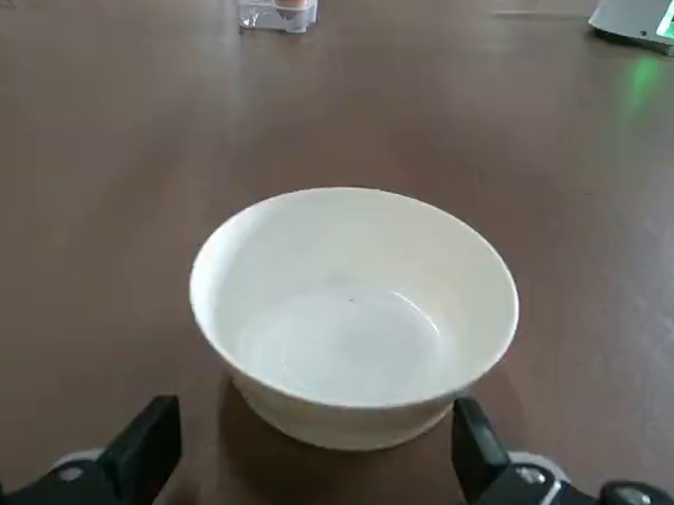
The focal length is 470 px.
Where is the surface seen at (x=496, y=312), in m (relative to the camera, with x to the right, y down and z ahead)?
(0.059, 0.023, 0.172)

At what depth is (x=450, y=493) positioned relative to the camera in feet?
0.520

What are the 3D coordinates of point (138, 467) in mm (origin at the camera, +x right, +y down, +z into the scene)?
(-48, 52, 113)

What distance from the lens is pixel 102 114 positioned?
39.2 centimetres

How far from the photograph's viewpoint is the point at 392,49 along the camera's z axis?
1.938ft

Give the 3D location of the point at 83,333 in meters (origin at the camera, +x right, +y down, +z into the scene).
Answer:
(-0.112, 0.036, 0.206)

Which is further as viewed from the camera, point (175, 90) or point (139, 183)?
point (175, 90)

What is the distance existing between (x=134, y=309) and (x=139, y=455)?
0.118 m

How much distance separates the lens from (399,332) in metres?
0.209

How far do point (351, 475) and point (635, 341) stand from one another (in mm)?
152

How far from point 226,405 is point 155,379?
3.3 cm

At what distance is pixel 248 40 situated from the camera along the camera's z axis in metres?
0.591

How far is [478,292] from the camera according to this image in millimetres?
187

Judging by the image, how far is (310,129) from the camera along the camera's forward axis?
0.385 metres

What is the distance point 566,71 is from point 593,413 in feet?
1.650

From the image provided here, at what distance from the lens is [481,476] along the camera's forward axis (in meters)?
0.107

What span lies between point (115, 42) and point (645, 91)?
619 mm

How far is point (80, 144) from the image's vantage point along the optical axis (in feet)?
1.139

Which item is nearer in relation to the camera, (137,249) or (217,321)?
(217,321)

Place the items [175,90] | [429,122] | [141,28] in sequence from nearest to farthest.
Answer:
[429,122] → [175,90] → [141,28]

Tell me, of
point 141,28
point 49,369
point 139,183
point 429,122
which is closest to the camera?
point 49,369

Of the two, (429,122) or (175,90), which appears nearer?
(429,122)

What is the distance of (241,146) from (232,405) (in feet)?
0.742
